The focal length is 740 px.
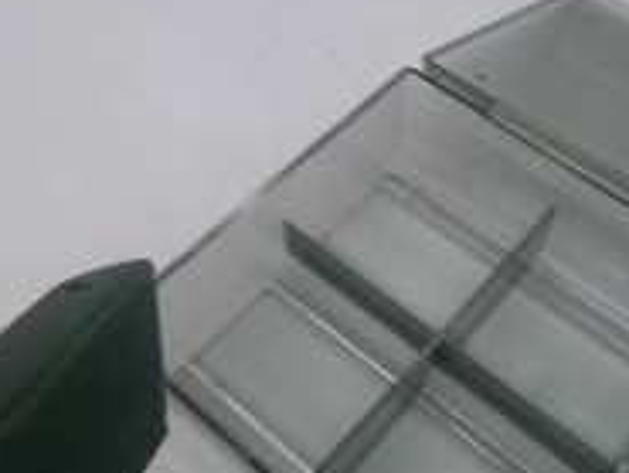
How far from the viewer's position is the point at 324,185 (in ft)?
0.758

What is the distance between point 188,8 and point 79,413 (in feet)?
0.892

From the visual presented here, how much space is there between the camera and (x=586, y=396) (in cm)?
21.6

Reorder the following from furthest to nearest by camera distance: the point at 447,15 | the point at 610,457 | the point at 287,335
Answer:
the point at 447,15, the point at 287,335, the point at 610,457

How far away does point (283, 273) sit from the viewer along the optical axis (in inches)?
9.46

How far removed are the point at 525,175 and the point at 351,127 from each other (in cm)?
5.6

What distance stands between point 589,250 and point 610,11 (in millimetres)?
129

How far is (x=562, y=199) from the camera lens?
22.2 cm

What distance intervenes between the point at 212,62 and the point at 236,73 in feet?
0.038

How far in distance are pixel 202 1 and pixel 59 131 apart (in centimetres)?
8.6

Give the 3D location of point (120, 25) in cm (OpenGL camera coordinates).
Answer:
(-7.9, 8.7, -31.6)

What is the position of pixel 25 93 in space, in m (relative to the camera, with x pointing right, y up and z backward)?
(-0.111, 0.055, -0.297)

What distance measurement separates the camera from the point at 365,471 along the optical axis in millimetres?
208

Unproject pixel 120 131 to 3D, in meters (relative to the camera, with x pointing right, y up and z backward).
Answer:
(-0.071, 0.039, -0.283)

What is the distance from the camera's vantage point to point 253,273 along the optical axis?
22.8cm

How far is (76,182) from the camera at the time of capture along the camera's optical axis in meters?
0.271

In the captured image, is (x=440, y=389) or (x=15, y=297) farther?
(x=15, y=297)

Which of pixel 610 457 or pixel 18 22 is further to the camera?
pixel 18 22

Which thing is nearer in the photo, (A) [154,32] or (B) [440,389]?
(B) [440,389]

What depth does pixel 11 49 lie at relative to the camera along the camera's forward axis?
311 mm

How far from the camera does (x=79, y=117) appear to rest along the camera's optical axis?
288 millimetres

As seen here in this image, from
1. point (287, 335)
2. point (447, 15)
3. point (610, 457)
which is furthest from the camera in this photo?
point (447, 15)

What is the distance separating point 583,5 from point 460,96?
4.86 inches
